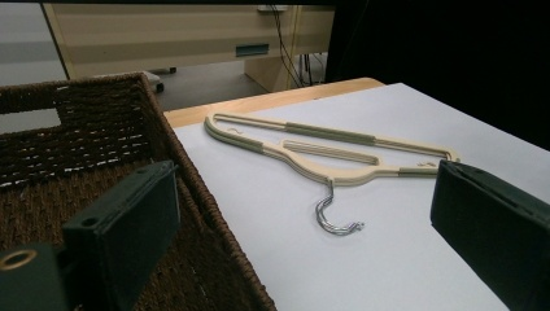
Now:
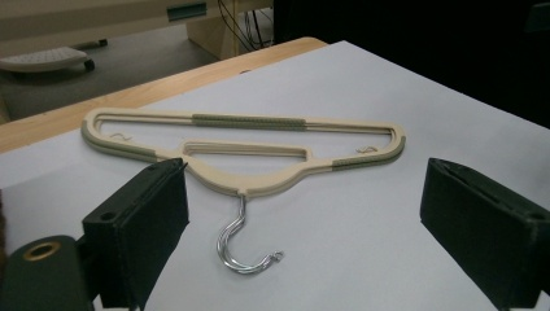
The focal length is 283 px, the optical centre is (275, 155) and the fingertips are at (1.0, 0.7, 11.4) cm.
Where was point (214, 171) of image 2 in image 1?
[308, 162]
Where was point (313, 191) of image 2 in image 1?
[383, 188]
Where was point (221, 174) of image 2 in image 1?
[313, 165]
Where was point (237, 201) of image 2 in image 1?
[325, 187]
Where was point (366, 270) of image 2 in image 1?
[429, 246]
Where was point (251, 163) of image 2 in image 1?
[333, 162]
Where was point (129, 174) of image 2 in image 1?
[243, 158]
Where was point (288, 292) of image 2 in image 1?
[369, 250]
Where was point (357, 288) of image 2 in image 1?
[423, 256]
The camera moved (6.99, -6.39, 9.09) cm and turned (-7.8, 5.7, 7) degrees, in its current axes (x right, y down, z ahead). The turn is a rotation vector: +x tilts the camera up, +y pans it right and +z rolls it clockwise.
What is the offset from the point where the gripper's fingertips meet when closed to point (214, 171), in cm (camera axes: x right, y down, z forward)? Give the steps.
In image 1: (308, 162)
Lens distortion: small
With the camera's turn undone = (308, 162) rotated by (7.8, -5.7, -7) degrees = (278, 121)
Disparity in x = 278 − 214 = 64 px
Pixels from centre = 278 − 275 = 3 px
Depth = (focal length × move right − pixels from centre × move ahead) ÷ disparity = (283 × 6.99 − 3 × 9.09) ÷ 64 = (1978.17 − 27.27) ÷ 64 = 1950.9 ÷ 64 = 30.5 cm
Right of the camera = (x − centre x) × depth ÷ focal length = (214 − 275) × 30.5 ÷ 283 = -6.6 cm
Down from the camera = (y − centre y) × depth ÷ focal length = (171 − 155) × 30.5 ÷ 283 = 1.7 cm
From the fingertips = (right, down, depth) − fingertips = (-6.6, 1.7, 30.5) − (1.0, 0.7, 11.4) = (-7.6, 1.0, 19.1) cm
Between the fingers? no
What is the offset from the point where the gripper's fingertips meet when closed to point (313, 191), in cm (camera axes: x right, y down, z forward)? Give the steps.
In image 1: (383, 188)
Lens distortion: small
With the camera's turn undone = (383, 188) rotated by (7.8, -5.7, -7) degrees = (352, 138)
Disparity in y = 138 − 191 = -53 px
Pixels from centre = 138 − 155 = -17 px
Depth = (focal length × move down − pixels from centre × move ahead) ÷ disparity = (283 × (-6.39) − (-17) × 9.09) ÷ (-53) = (-1808.37 − (-154.53)) ÷ (-53) = -1653.84 ÷ (-53) = 31.2 cm
Right of the camera = (x − centre x) × depth ÷ focal length = (313 − 275) × 31.2 ÷ 283 = 4.2 cm
Down from the camera = (y − centre y) × depth ÷ focal length = (191 − 155) × 31.2 ÷ 283 = 4.0 cm
From the fingertips = (right, down, depth) − fingertips = (4.2, 4.0, 31.2) − (1.0, 0.7, 11.4) = (3.2, 3.3, 19.8) cm
Between the fingers? no
